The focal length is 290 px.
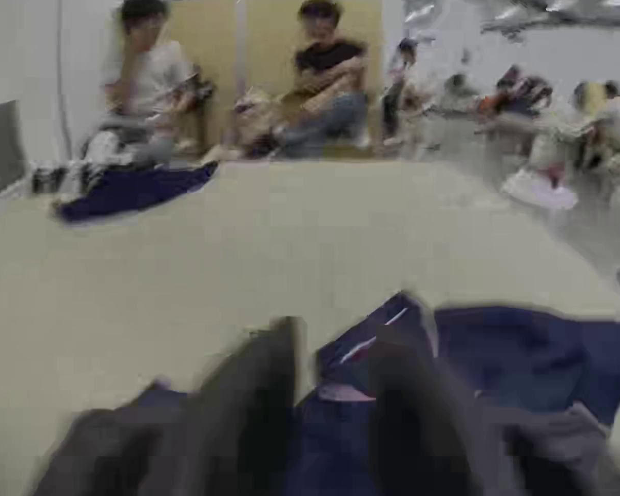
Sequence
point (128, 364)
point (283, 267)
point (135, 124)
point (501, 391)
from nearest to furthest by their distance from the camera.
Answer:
1. point (501, 391)
2. point (128, 364)
3. point (283, 267)
4. point (135, 124)

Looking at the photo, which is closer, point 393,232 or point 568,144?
point 393,232

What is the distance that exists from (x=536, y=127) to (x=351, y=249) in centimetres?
378.8

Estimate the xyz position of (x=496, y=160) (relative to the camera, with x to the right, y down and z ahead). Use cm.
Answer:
(215.0, -93.5, 279.7)

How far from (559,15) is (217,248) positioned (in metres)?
10.80

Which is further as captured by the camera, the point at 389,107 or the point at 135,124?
the point at 389,107

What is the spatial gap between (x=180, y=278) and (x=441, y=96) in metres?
8.07

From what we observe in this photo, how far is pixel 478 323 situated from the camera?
1.191 ft

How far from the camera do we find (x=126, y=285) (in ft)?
1.51

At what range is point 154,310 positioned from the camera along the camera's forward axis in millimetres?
418

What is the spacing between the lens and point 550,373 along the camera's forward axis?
270 mm

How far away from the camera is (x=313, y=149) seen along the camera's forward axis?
4.325ft

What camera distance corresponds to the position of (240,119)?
171.0 cm

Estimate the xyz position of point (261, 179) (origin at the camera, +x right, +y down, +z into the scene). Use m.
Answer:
(-0.156, -0.211, 0.897)

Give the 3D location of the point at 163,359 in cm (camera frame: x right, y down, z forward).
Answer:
(-19.2, 15.3, 34.5)

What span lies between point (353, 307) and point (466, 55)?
8479 millimetres

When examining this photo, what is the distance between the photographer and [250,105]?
1728mm

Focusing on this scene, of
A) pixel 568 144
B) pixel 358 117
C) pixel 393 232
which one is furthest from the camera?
pixel 568 144

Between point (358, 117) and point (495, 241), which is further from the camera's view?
point (358, 117)

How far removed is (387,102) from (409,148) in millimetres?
609

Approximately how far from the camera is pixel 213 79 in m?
1.70

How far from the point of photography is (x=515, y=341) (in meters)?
0.33

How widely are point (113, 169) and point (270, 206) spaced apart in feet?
1.94
